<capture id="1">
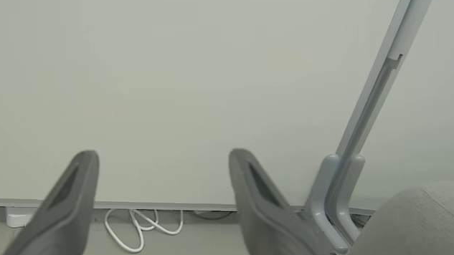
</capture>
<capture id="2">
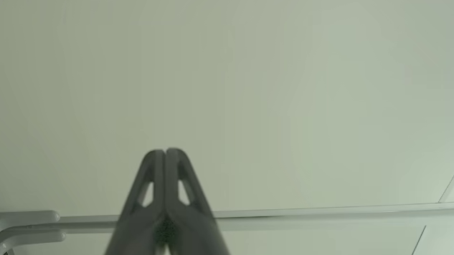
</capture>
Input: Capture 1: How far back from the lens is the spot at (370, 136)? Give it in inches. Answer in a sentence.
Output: The distance between the lens and the spot at (370, 136) is 36.9 in.
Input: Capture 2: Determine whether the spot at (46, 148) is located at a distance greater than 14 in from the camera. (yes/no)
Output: Yes.
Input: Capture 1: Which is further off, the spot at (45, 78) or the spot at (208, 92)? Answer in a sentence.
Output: Ranking the spot at (45, 78) and the spot at (208, 92) by depth, the farther comes out as the spot at (208, 92).
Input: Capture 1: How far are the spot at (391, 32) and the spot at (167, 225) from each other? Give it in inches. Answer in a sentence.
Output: The segment joining the spot at (391, 32) and the spot at (167, 225) has a length of 26.8 in.
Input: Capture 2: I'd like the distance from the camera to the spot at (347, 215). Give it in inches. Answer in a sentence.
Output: The spot at (347, 215) has a depth from the camera of 37.9 in.
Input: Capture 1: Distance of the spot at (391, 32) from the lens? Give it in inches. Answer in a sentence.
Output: The spot at (391, 32) has a depth from the camera of 32.0 in.
